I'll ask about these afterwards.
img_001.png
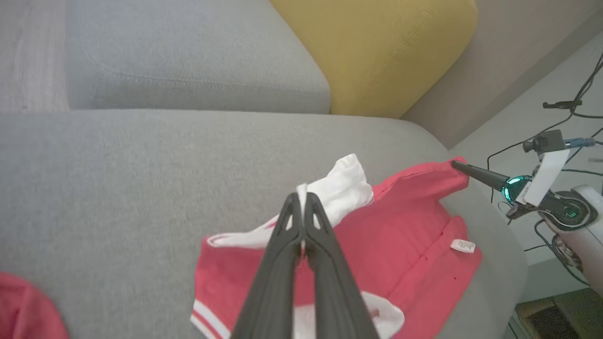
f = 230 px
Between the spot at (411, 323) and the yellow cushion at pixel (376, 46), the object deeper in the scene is the yellow cushion at pixel (376, 46).
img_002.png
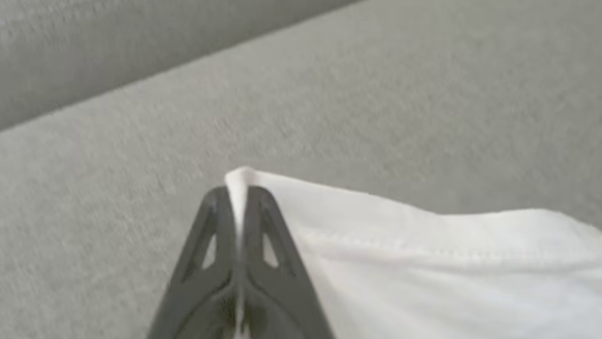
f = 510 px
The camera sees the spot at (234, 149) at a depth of 21.0 cm.
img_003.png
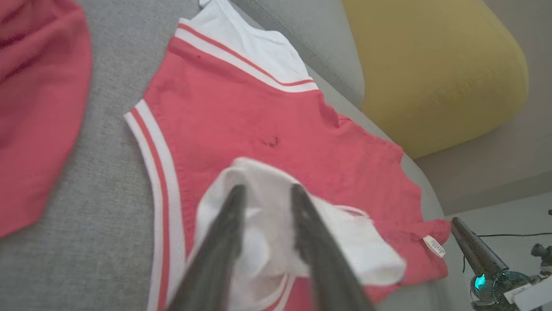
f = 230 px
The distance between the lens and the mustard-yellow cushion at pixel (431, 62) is 61.8 cm.
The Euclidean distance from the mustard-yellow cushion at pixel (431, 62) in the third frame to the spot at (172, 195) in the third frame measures 72.4 cm.
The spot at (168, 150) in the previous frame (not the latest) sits 20.9 cm from the camera.
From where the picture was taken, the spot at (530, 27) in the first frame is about 56.3 cm away.
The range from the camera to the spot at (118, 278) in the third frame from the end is 17.3 cm.
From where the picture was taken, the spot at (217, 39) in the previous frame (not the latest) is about 34.8 cm away.
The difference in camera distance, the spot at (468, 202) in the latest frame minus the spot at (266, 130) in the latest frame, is 60.3 cm.
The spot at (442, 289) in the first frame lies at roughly 31.0 cm from the camera.
